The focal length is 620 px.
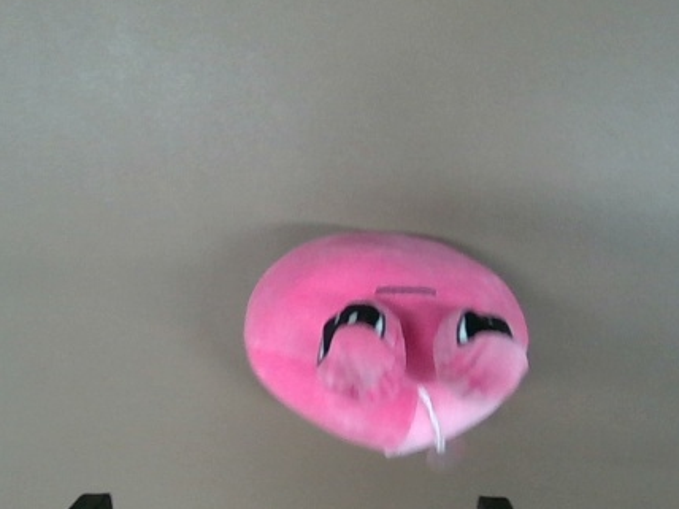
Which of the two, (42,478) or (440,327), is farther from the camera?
(42,478)

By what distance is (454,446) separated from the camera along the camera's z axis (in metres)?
0.514

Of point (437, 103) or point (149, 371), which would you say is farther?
point (149, 371)

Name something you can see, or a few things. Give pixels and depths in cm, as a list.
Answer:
- pink toy [386, 336]: 31.1 cm

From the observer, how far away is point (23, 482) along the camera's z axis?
515 mm

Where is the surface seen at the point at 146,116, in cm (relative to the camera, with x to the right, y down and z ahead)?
(-14.4, -10.2, 46.4)

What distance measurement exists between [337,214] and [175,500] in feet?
0.937

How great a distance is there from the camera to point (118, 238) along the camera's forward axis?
0.479 meters

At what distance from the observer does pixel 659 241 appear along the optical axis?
48.6 cm

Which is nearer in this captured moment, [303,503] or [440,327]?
[440,327]

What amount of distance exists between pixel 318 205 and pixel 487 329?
0.200 meters

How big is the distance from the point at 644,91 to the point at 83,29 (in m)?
0.414

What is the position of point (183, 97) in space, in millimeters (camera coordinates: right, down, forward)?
(-115, -115, 462)

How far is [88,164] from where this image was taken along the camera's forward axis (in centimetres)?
46.9

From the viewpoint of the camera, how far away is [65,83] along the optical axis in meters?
0.458

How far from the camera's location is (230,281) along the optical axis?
0.487 m

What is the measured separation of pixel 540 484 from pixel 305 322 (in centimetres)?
29.3

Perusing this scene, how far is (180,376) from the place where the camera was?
1.640 feet
